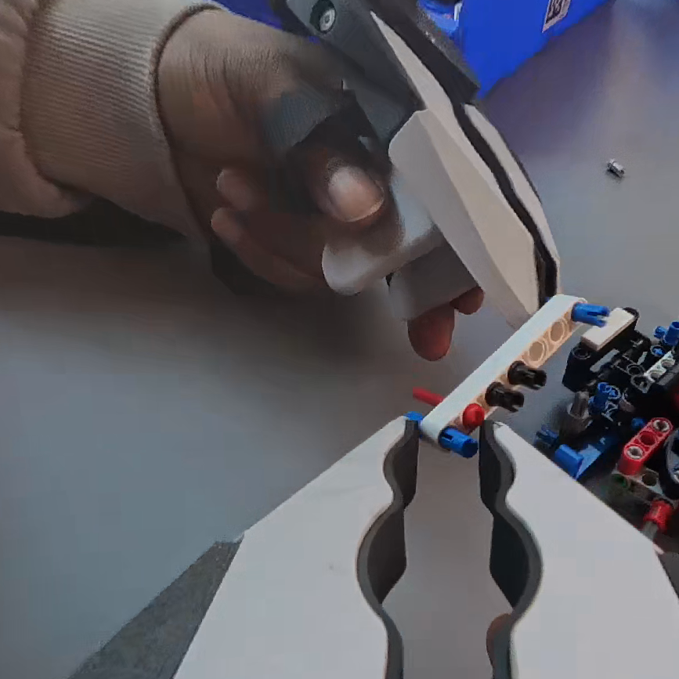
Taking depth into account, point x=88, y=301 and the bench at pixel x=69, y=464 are 83 millimetres apart.
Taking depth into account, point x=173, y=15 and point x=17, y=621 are 204 millimetres apart.
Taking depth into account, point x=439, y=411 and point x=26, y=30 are 217 millimetres apart.
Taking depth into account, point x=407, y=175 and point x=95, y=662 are 140 millimetres apart.
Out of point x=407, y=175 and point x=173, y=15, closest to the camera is point x=407, y=175.
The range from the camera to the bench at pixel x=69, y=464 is 228 millimetres.
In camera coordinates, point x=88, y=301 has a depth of 289 millimetres.
